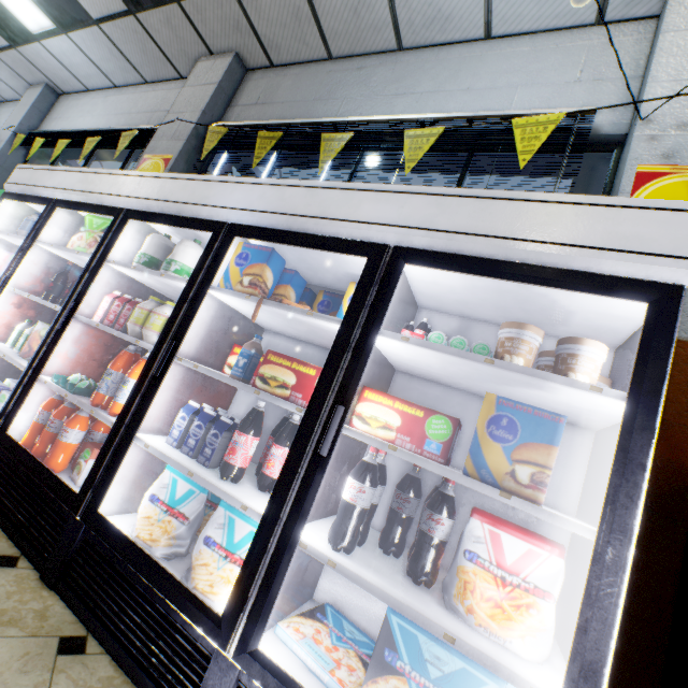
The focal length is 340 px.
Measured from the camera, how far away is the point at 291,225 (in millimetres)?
1791

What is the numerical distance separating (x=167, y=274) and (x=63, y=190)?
1.67 meters

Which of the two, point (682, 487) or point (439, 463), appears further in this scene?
point (682, 487)

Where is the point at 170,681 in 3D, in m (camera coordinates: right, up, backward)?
(-0.65, -1.27, -1.30)

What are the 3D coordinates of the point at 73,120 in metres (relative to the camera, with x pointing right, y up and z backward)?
(-4.92, 4.06, -6.25)

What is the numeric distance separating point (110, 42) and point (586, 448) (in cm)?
763

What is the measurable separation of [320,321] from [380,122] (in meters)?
2.63

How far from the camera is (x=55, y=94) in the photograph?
6.84 meters

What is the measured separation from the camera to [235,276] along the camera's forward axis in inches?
74.6

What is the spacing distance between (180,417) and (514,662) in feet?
5.64

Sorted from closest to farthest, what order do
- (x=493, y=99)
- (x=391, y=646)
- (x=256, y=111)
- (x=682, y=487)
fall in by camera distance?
(x=391, y=646) → (x=682, y=487) → (x=493, y=99) → (x=256, y=111)

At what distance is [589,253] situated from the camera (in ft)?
3.96

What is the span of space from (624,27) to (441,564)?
4231 mm

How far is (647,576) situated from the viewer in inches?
60.9

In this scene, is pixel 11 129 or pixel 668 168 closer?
pixel 668 168

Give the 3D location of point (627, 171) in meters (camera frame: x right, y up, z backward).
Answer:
(1.79, 1.09, -2.17)

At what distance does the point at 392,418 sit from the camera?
153 centimetres

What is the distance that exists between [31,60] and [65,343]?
746 centimetres

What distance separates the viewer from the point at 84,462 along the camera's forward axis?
2.01 meters

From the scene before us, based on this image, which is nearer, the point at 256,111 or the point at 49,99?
the point at 256,111

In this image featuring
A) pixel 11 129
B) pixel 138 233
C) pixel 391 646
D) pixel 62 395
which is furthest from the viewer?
pixel 11 129

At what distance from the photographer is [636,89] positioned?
8.50 ft

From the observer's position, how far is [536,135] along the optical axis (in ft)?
8.10
